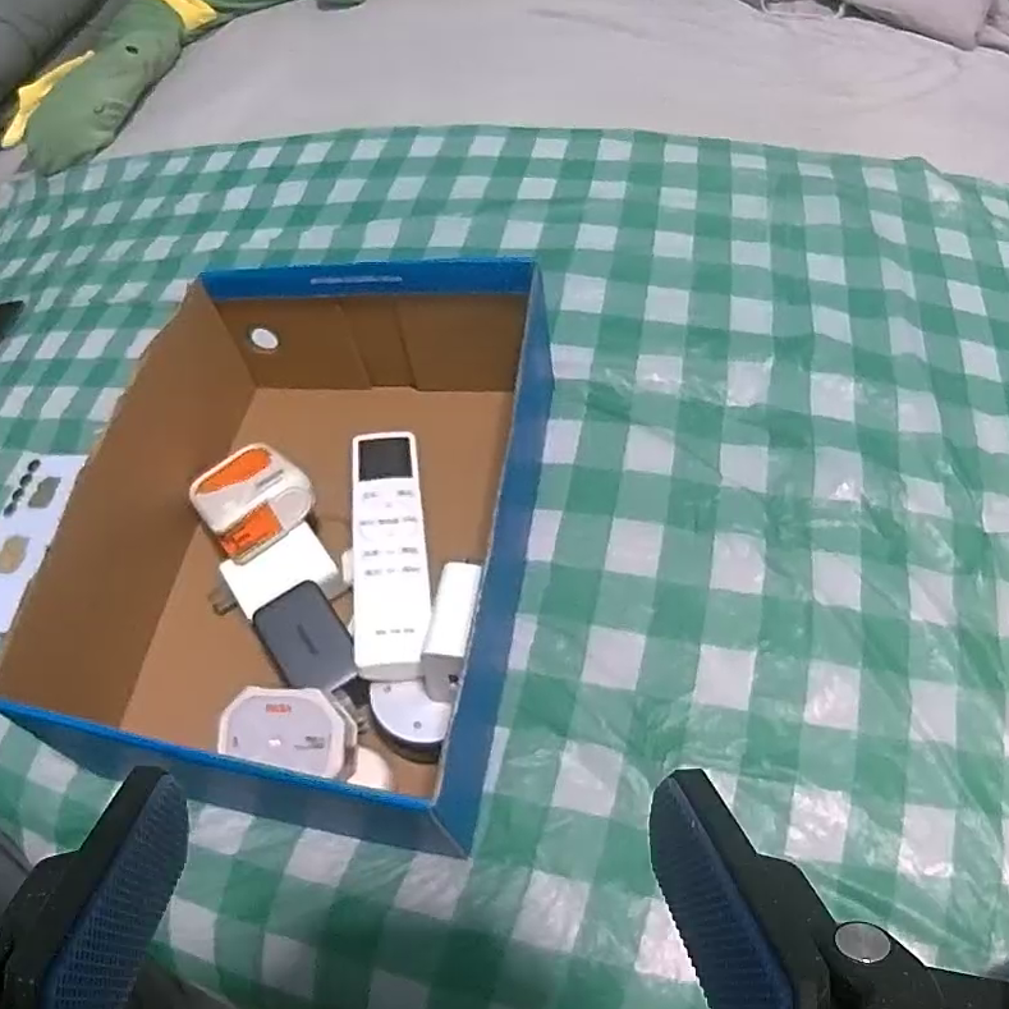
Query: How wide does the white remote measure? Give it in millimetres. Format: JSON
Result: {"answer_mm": 42}
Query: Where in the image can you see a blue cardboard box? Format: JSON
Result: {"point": [224, 769]}
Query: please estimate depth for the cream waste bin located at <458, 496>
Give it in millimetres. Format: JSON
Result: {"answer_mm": null}
